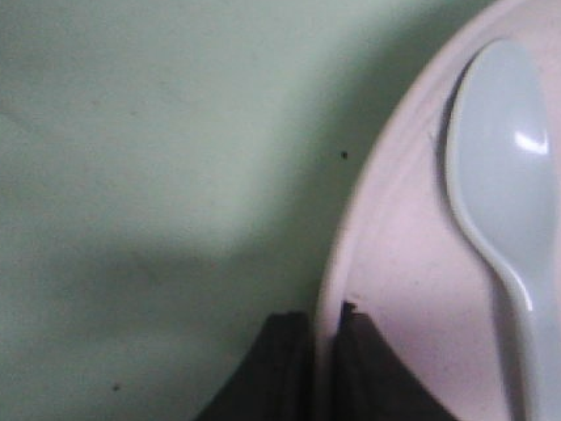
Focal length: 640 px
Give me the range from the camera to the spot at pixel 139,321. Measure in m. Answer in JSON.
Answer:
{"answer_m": 0.122}
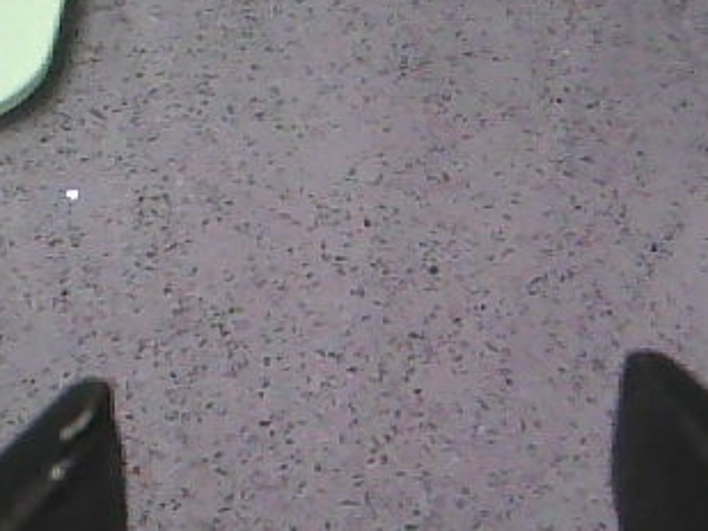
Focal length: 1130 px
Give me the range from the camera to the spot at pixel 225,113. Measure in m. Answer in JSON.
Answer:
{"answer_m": 0.383}
